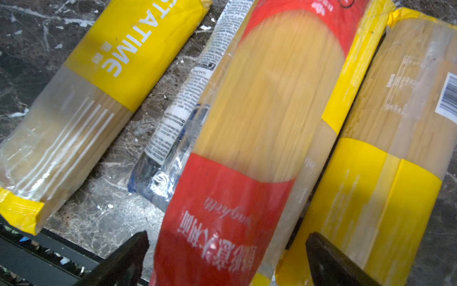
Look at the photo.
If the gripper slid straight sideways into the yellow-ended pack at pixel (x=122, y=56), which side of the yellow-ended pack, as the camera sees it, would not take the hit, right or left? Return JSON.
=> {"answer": "left"}
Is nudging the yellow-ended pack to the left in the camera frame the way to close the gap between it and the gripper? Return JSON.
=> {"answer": "no"}
